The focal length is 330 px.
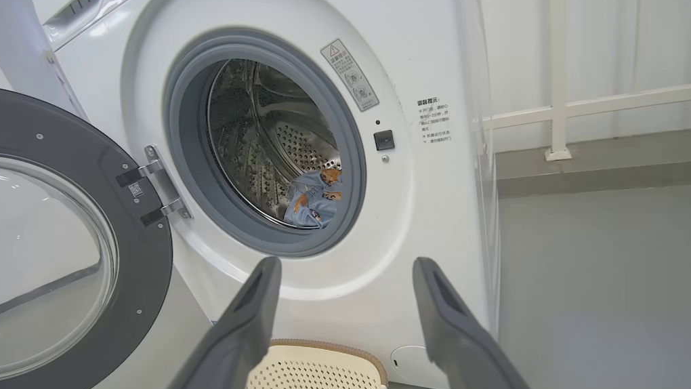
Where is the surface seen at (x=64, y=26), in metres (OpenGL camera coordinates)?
(-0.388, 0.233, -0.443)

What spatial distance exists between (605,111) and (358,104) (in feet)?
3.167

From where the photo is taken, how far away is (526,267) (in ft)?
2.487

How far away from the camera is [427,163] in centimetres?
34.9

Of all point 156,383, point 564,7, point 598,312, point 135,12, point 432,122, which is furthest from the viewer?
point 564,7

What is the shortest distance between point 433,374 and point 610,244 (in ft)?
1.860

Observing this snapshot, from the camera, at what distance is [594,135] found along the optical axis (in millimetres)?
1075

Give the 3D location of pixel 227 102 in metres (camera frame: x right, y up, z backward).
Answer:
(-0.222, 0.172, -0.626)

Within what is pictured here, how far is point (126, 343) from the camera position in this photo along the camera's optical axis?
479 millimetres

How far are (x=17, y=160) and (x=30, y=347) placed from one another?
24.0cm

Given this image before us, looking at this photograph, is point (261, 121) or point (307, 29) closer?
point (307, 29)

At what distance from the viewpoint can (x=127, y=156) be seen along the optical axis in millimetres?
482

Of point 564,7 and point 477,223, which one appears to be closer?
point 477,223

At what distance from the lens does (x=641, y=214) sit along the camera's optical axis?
32.89 inches

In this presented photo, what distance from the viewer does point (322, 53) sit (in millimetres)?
352

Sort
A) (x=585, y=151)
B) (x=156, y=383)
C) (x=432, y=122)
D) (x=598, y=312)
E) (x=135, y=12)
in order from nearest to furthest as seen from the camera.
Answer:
(x=432, y=122) → (x=135, y=12) → (x=598, y=312) → (x=156, y=383) → (x=585, y=151)

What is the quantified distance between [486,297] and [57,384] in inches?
23.03

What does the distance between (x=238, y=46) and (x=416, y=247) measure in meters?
0.311

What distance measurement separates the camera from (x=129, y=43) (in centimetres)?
41.6

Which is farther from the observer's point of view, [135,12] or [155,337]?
[155,337]

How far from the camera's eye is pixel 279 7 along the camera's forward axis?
0.344 meters

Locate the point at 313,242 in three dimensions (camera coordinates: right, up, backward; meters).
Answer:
(-0.049, -0.072, -0.491)

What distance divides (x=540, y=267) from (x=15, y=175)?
93.5 cm
